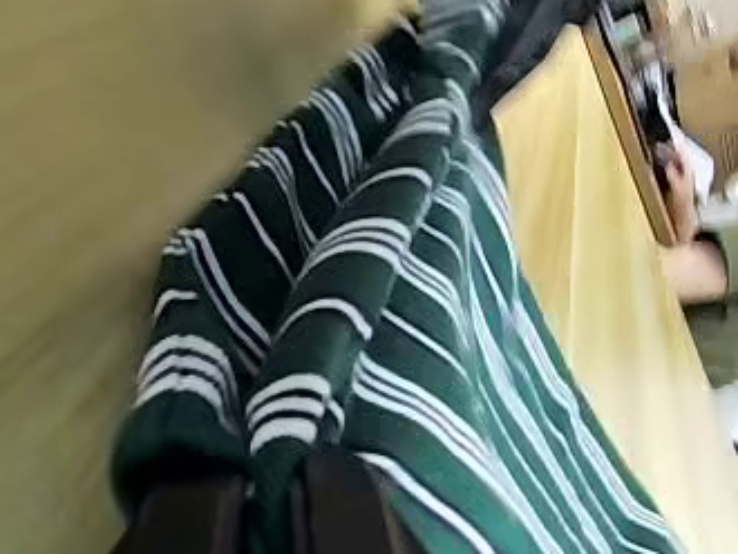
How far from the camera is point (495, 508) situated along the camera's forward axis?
130 millimetres

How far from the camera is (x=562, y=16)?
23.6cm

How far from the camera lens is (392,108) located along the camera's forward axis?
20.2cm

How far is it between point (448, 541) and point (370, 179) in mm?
80

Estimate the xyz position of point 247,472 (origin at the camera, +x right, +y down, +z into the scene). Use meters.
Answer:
(-0.016, 0.026, 0.087)

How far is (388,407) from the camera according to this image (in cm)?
12.2

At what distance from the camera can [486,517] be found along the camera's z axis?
0.418 ft

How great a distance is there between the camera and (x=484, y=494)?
12.9 centimetres

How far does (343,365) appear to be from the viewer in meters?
0.107

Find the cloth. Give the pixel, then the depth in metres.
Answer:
[318,349], 0.107 metres

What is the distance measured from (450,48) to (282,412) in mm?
154

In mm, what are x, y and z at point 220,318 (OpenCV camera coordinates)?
(-25, 7, 114)

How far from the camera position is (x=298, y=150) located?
0.539 ft

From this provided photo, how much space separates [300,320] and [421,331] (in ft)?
0.105
